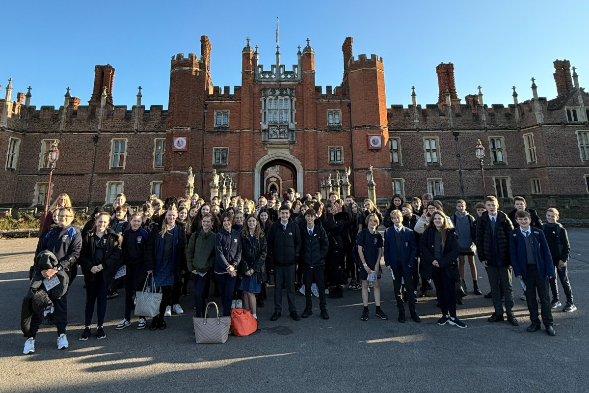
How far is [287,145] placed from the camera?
21.6 meters

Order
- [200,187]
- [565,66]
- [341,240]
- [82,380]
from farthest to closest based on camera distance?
1. [565,66]
2. [200,187]
3. [341,240]
4. [82,380]

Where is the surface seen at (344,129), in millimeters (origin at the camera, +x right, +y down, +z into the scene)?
(3745, -4987, 21875)

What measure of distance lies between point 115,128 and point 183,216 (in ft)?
74.6

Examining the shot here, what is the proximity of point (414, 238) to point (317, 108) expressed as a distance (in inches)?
728

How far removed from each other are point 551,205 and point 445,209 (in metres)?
7.57

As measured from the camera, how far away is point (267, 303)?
5977mm

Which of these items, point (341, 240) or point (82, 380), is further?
point (341, 240)

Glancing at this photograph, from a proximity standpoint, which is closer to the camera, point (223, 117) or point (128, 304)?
point (128, 304)

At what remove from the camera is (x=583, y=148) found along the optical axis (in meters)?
23.0

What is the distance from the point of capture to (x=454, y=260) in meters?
4.69

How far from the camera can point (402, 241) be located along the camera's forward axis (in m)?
5.03

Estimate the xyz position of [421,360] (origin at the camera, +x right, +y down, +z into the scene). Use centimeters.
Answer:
(154, 199, 357)

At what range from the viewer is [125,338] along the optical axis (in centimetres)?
429

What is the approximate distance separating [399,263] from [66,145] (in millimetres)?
27469

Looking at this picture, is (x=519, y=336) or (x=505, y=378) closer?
(x=505, y=378)

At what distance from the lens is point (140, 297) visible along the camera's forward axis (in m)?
4.45

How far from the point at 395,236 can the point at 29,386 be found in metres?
5.09

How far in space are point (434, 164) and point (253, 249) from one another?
2293 centimetres

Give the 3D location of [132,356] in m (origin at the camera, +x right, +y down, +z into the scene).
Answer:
(-2.05, 2.02, 3.72)

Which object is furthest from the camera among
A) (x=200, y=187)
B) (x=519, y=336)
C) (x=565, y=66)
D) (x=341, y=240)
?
(x=565, y=66)

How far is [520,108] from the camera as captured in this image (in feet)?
80.8

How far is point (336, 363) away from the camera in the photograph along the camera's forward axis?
11.6 ft
